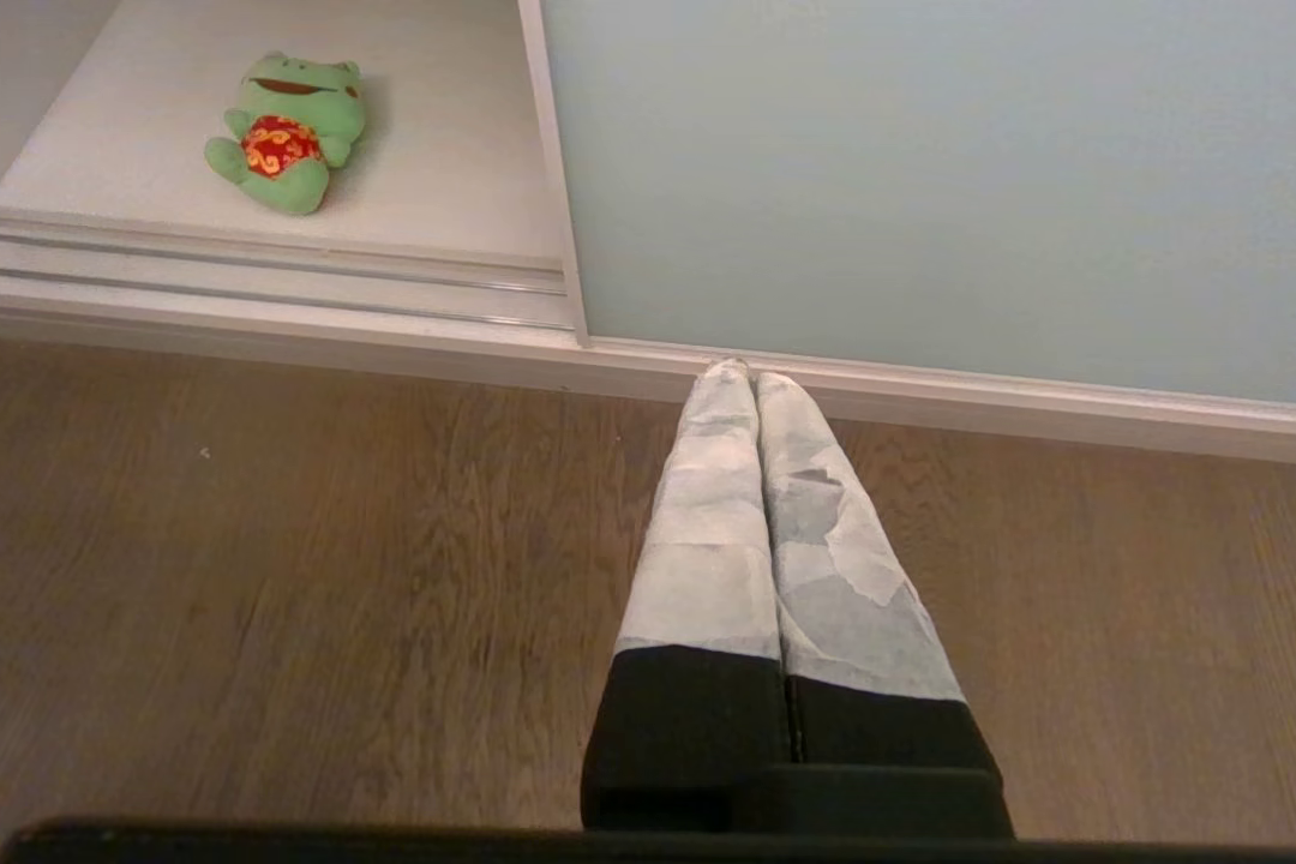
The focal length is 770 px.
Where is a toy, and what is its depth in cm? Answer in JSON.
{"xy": [297, 115], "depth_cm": 73.8}
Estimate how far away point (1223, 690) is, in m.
0.68
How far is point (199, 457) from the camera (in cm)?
73.4
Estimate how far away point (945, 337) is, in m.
0.66
